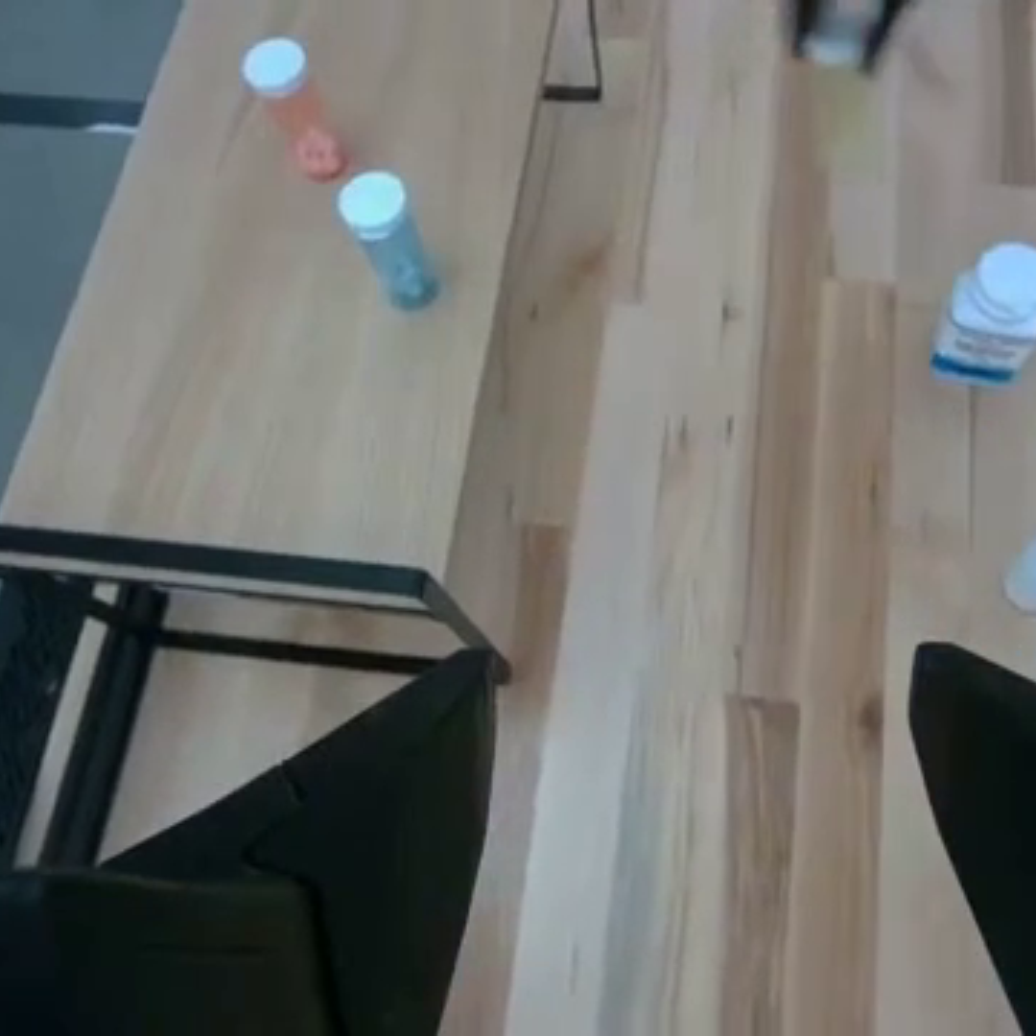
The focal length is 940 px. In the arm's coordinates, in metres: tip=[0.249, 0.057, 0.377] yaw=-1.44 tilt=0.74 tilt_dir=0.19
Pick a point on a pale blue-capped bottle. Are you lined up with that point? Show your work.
Pale blue-capped bottle: at (372, 200)
Spot straight below the gripper: (683, 859)
Offset right in the picture: about -0.115 m
Offset up in the picture: about 0.230 m
Picture right, in the arm's axes = (cos(yaw), sin(yaw)) = (cos(-1.44), sin(-1.44)) = (0.130, -0.991)
Picture up, in the arm's axes = (-sin(yaw), cos(yaw)) = (0.991, 0.130)
Move = offset right * picture right + offset up * picture up = -0.115 * (0.130, -0.991) + 0.230 * (0.991, 0.130) = (0.213, 0.144) m
Target = tip + move = (0.249, 0.057) + (0.213, 0.144) = (0.462, 0.201) m
Length of the move = sqrt(0.213^2 + 0.144^2) = 0.257 m
Lined up (within 0.02 m)? 0.257 >= 0.02, so no
